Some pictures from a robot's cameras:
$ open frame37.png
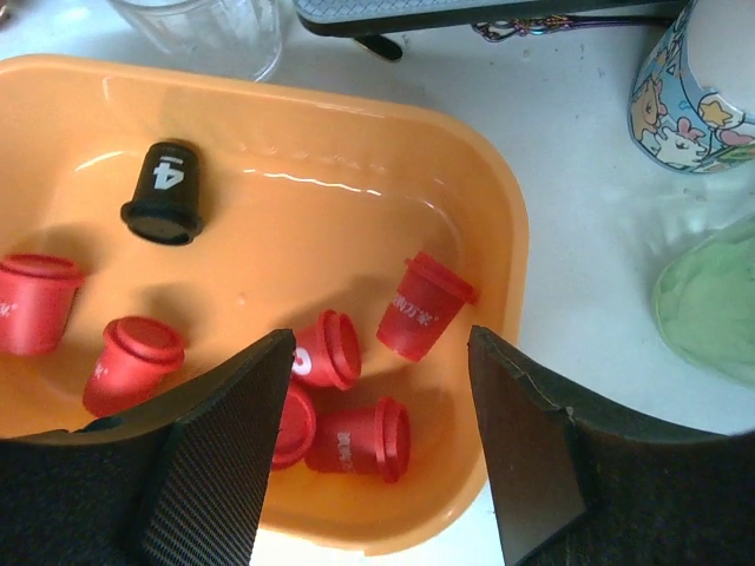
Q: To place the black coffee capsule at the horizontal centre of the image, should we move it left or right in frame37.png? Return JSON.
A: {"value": "right"}
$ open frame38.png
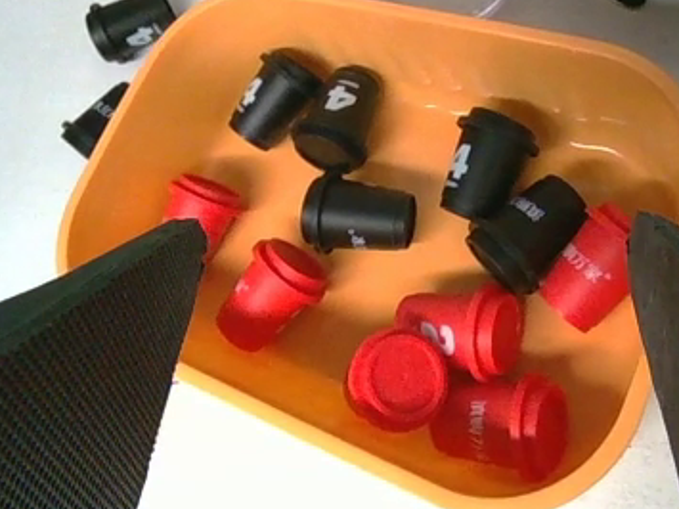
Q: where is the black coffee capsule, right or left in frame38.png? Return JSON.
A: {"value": "right"}
